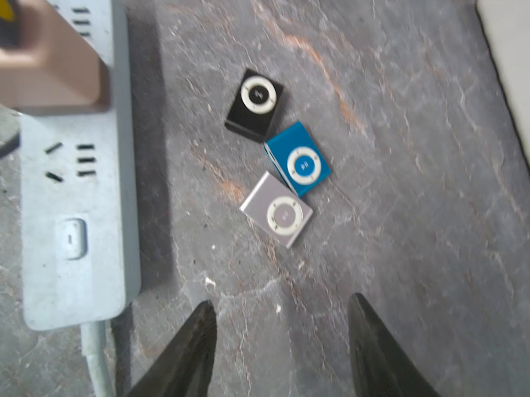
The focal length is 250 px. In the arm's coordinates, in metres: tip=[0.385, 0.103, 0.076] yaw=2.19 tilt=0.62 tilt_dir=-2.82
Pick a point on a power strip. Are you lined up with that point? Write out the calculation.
Power strip: pixel (75, 195)
Going straight down, the gripper lands at: (256, 277)
Offset right in the image ≈ -0.094 m
Offset up in the image ≈ 0.046 m
Image right, in the arm's axes = (cos(yaw), sin(yaw)) = (cos(2.19), sin(2.19)) = (-0.580, 0.814)
Image up, in the arm's axes = (-sin(yaw), cos(yaw)) = (-0.814, -0.580)
Move = offset right × image right + offset up × image up = -0.094 × (-0.580, 0.814) + 0.046 × (-0.814, -0.580) = (0.017, -0.103) m
Goal = tip + move = (0.385, 0.103) + (0.017, -0.103) = (0.402, 0.000) m
Distance to move = √(0.017² + (-0.103)²) = 0.104 m
Lined up (within 0.02 m)? 0.104 ≥ 0.02, so no
